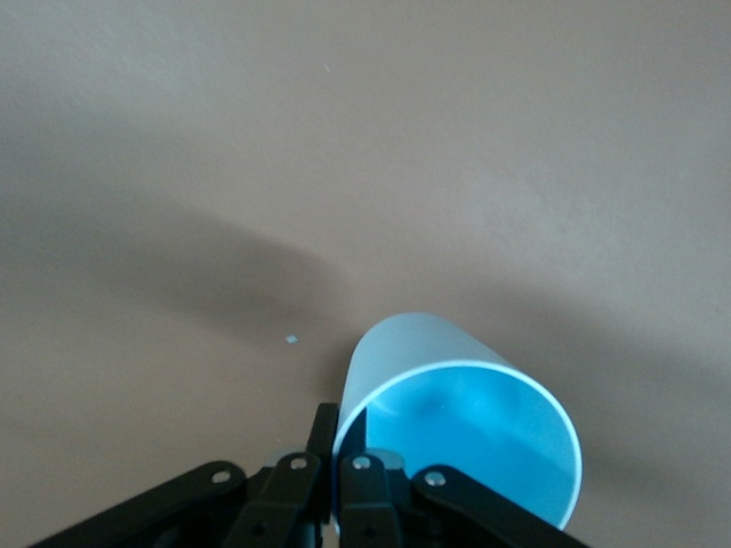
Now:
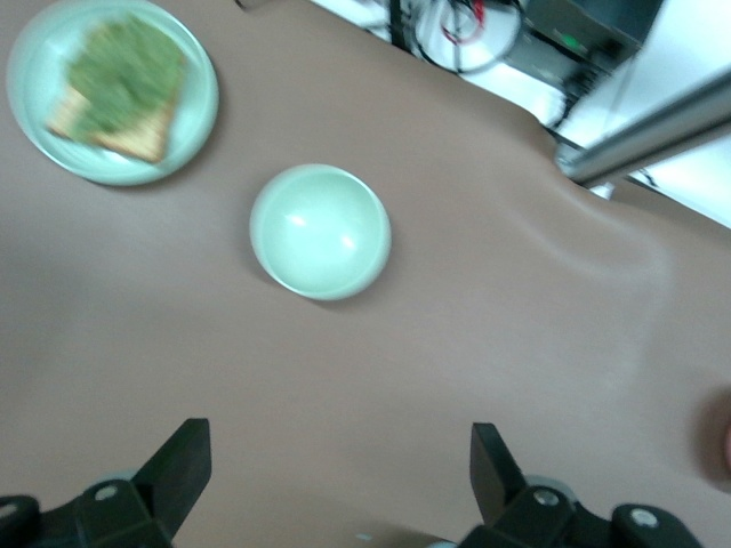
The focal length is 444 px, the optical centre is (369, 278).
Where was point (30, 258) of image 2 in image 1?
out of view
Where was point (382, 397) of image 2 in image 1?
[309, 133]
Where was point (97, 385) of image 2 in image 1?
out of view
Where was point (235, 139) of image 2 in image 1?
out of view
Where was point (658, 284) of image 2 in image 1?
out of view
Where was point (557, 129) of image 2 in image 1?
out of view
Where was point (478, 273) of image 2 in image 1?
out of view
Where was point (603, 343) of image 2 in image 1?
[690, 47]
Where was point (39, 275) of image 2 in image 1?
out of view
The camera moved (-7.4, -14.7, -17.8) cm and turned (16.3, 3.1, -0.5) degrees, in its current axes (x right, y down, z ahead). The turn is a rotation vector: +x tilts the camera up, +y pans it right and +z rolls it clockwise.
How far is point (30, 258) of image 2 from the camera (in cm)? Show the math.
In image 1: out of view, so can't triangulate
Depth ≈ 46.3 cm
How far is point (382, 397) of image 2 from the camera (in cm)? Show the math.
In image 1: (309, 133)
Lens distortion: small
Without the rotation = (309, 133) rotated by (-16.3, -3.1, 0.5) degrees = (288, 263)
Disparity in y = 263 − 397 = -134 px
Pixels from centre = 263 − 278 = -15 px
Depth = (focal length × move down − pixels from centre × move ahead) / disparity = (444 × (-14.7) − (-15) × (-17.8)) / (-134) = (-6526.8 − 267) / (-134) = -6793.8 / (-134) = 50.7 cm
